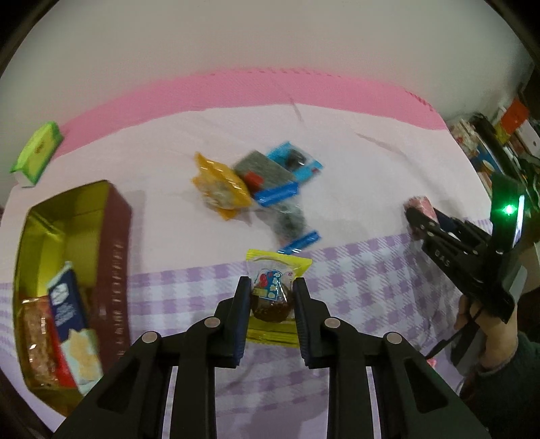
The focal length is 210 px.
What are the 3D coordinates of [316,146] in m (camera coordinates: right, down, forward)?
(0.064, -0.114, 0.270)

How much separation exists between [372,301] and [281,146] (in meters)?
0.199

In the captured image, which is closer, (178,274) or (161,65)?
(178,274)

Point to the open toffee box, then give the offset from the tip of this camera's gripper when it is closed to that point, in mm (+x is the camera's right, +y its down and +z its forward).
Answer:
(111,230), offset (-145, -33, 20)

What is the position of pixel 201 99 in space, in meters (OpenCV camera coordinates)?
(-0.121, -0.224, 0.300)

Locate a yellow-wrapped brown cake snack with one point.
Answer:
(272, 295)

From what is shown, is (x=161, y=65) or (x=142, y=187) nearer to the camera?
(x=142, y=187)

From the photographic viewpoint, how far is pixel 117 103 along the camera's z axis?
0.299 metres

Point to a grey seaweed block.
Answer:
(263, 174)

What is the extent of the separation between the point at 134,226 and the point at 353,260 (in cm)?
23.6

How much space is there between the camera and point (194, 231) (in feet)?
0.649

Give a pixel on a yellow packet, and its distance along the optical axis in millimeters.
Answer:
[219,184], 180 millimeters

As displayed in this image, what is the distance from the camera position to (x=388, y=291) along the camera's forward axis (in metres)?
0.187

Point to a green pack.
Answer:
[37, 150]

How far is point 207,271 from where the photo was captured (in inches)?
7.15

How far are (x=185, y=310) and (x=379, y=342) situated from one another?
0.156m

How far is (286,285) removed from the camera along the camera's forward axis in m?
0.112

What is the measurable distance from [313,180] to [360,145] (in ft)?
0.407

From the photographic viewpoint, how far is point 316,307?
9.0 centimetres

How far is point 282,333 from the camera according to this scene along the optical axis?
0.109m

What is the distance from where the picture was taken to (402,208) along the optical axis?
0.233 m

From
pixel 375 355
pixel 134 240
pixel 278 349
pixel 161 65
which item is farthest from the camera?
pixel 161 65
